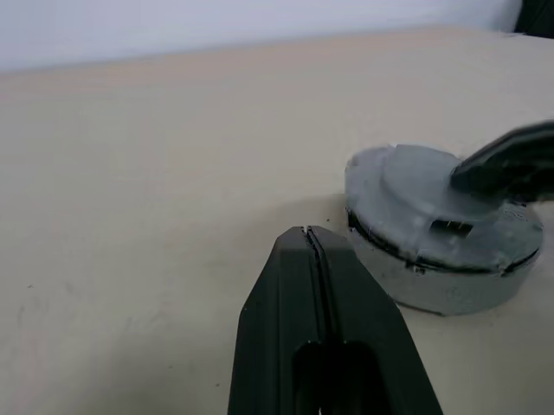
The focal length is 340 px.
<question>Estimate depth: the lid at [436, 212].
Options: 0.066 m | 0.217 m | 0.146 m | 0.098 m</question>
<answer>0.146 m</answer>
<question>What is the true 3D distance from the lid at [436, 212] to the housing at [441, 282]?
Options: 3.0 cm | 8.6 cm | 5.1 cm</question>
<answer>3.0 cm</answer>
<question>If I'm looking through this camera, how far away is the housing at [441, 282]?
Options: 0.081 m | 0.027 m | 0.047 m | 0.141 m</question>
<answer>0.141 m</answer>
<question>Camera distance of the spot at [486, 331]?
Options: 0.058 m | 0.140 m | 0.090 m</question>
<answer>0.140 m</answer>
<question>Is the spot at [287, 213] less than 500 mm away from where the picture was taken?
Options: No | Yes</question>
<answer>Yes</answer>
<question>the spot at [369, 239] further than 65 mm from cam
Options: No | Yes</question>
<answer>Yes</answer>
